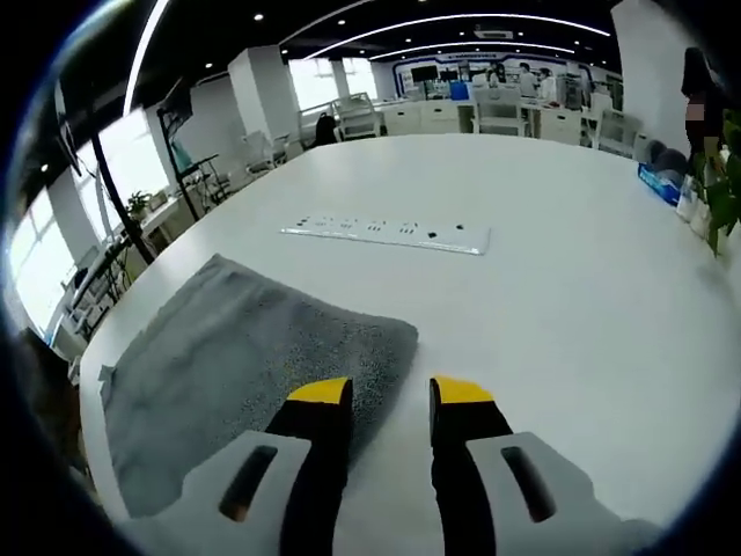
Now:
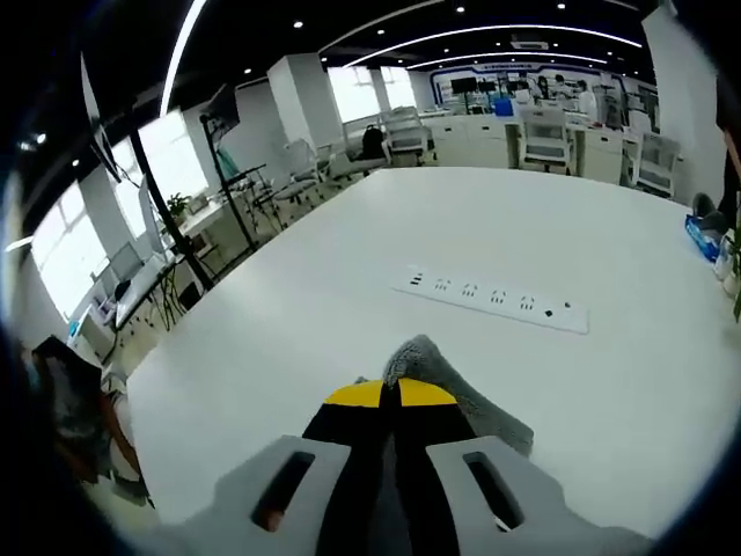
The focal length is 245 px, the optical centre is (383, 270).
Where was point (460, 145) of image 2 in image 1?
[412, 128]
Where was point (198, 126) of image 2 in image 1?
[157, 122]
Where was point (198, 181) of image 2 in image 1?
[159, 179]
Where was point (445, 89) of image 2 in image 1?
[407, 79]
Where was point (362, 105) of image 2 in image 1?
[322, 97]
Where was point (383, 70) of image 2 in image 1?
[345, 61]
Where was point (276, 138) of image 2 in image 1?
[234, 131]
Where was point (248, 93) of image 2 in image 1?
[209, 87]
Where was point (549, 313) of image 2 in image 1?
[435, 236]
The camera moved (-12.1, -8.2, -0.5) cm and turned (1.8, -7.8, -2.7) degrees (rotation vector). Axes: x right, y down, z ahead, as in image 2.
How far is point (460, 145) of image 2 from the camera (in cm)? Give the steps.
In image 1: (412, 128)
Lens distortion: too large to triangulate
Estimated depth ~ 218.9 cm
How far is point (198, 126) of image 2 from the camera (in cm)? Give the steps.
In image 1: (157, 122)
Lens distortion: too large to triangulate
Estimated depth ~ 281.3 cm
